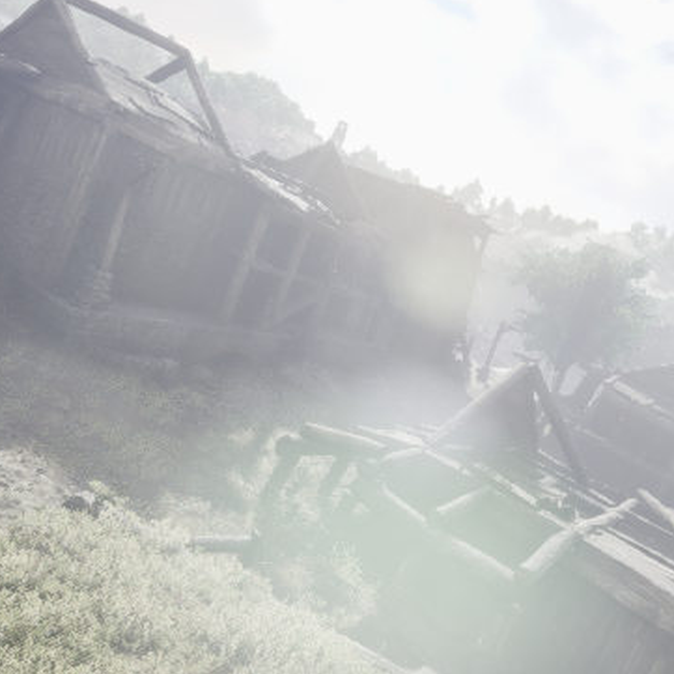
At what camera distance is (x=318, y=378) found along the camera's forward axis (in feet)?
83.2

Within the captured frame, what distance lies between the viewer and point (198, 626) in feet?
20.3

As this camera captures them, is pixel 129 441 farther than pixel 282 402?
No

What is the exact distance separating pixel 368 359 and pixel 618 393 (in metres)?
13.5

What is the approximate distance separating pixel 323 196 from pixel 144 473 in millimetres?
15460

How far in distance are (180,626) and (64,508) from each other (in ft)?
7.50

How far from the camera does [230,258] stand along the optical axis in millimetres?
24996

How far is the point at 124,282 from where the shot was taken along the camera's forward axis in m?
22.1

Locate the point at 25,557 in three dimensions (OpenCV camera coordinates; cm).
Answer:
(-292, 213, 631)

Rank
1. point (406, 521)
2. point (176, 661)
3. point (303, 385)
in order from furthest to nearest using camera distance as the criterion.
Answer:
1. point (303, 385)
2. point (406, 521)
3. point (176, 661)

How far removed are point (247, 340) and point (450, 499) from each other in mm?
11193

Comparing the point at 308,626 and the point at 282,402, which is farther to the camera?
the point at 282,402

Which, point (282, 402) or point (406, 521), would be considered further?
point (282, 402)

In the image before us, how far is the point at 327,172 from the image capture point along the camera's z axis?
32.6 metres

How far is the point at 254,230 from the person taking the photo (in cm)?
2254

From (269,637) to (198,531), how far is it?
7.64 metres

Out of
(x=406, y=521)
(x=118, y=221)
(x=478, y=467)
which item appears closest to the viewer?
(x=406, y=521)

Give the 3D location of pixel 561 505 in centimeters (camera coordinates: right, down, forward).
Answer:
(552, 414, 1387)

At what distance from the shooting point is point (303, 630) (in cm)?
670

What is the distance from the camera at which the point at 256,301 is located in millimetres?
25888

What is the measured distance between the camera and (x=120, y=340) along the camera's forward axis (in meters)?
19.7

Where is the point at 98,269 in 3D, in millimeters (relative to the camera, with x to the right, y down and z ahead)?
(-6862, -1964, 19236)

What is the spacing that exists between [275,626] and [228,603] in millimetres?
543
